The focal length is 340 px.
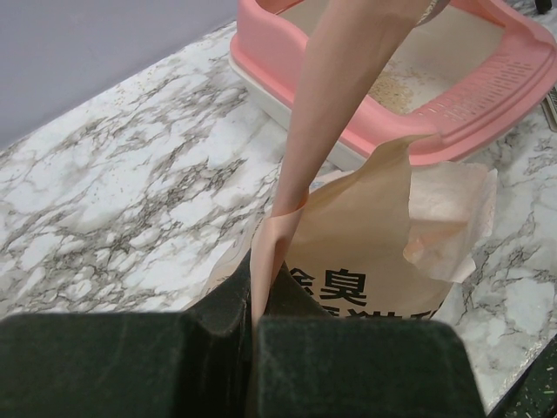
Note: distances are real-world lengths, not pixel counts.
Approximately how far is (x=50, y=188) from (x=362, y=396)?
1.918 feet

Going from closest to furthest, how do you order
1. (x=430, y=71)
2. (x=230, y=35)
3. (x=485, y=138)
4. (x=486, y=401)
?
(x=486, y=401) → (x=485, y=138) → (x=430, y=71) → (x=230, y=35)

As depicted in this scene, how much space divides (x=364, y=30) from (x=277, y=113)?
397 millimetres

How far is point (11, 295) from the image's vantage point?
40.8 cm

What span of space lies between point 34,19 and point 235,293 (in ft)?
2.06

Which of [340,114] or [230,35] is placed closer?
[340,114]

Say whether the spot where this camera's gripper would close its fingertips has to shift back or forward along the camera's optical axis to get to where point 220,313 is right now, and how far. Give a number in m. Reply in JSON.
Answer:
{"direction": "back", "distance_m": 0.071}

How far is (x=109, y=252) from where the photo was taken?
421mm

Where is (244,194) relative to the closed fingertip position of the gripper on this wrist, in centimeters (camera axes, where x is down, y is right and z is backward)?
(-4.3, -4.0, -28.9)

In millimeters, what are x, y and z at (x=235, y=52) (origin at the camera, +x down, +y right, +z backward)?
(-213, -60, -450)

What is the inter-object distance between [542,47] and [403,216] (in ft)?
1.16

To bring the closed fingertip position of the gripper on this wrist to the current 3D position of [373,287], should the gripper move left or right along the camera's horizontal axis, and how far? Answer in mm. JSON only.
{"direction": "right", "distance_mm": 52}

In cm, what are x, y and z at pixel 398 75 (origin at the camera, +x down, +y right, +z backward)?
(-20.8, 17.7, -51.2)

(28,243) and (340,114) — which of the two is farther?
(28,243)

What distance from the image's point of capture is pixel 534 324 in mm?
309

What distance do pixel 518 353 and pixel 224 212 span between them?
33.5 cm

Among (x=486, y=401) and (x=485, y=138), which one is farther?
(x=485, y=138)

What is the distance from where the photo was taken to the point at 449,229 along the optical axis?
20.9 cm

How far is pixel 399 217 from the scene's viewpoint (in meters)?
0.14

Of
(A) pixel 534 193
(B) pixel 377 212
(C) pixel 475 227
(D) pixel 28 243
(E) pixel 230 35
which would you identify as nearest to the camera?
(B) pixel 377 212

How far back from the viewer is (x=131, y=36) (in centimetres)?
59.9

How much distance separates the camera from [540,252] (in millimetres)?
343

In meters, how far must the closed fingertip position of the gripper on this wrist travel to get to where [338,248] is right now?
0.03

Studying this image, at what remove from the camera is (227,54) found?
61.5 cm

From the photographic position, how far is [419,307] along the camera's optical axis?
173mm

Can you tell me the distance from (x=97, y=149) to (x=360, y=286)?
0.51 meters

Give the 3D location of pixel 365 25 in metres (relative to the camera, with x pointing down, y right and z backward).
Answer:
(-0.036, 0.016, -0.065)
